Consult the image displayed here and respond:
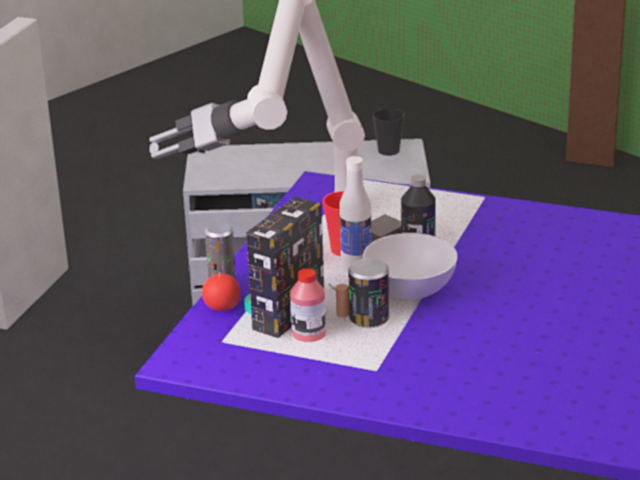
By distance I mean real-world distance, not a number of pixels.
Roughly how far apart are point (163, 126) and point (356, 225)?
2918 millimetres

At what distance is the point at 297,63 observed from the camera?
623.7 centimetres

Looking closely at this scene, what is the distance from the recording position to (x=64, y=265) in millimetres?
4765

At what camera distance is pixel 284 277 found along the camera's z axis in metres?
2.730

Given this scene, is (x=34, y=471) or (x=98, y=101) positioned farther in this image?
(x=98, y=101)

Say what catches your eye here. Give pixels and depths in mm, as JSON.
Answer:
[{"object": "can", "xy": [368, 293], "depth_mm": 2748}, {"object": "bottle", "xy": [418, 208], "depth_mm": 2973}]

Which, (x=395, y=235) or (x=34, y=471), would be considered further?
(x=34, y=471)

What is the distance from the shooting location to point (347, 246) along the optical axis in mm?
2941

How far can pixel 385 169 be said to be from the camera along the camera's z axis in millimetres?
4248

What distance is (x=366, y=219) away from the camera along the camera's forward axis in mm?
2915

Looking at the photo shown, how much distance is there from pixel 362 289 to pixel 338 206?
0.336 m

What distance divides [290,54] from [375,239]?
41.8cm

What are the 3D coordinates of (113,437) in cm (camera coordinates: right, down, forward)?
(-54.1, 51.8, 400.1)

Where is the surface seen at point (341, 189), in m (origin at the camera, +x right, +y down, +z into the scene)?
(0.044, -0.104, 3.140)

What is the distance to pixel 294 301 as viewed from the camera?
8.935 ft

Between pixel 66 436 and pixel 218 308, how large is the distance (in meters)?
1.332

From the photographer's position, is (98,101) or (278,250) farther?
(98,101)

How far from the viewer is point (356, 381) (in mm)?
2639
